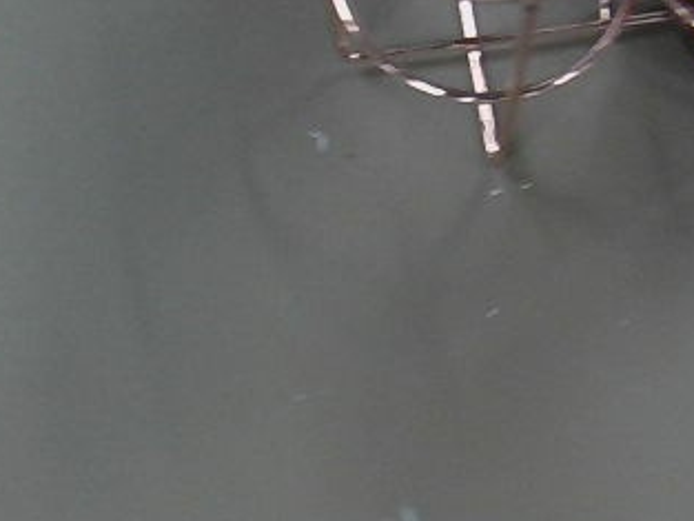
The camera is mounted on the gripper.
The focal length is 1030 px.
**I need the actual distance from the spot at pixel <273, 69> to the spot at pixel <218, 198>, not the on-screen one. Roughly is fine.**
The distance is about 2 in.

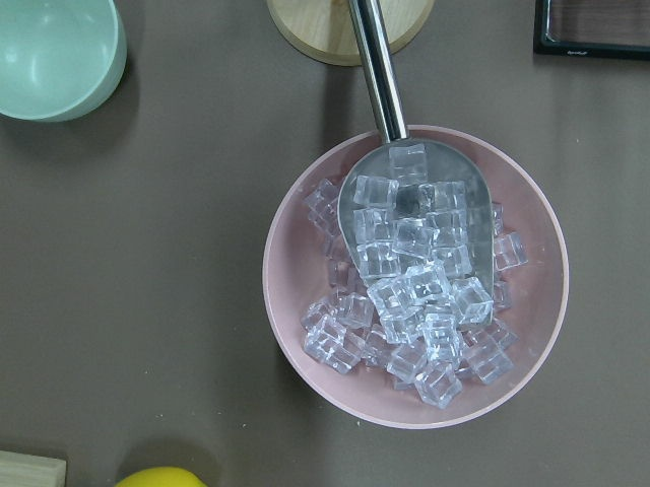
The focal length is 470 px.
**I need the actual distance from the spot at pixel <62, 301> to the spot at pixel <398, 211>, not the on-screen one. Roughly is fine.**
The distance is about 12 in.

